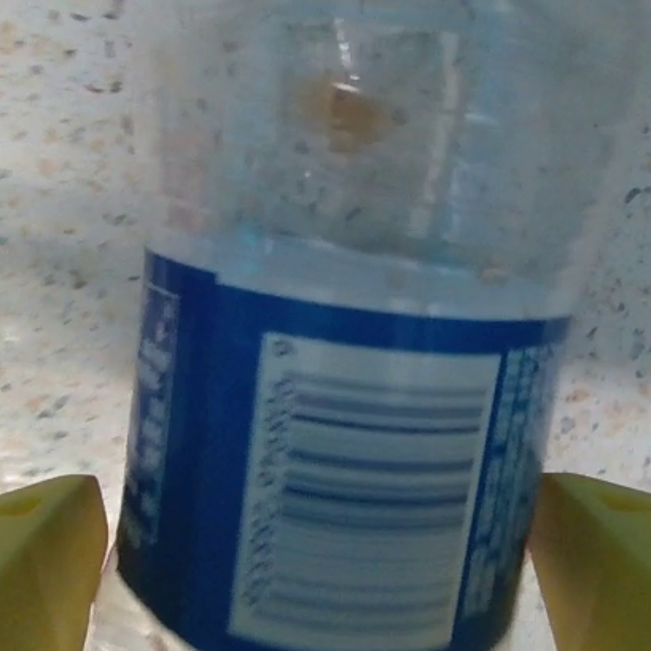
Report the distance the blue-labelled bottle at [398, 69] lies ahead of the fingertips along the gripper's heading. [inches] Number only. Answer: 1.9
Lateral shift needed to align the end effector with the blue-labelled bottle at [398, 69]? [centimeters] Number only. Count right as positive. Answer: 1.5
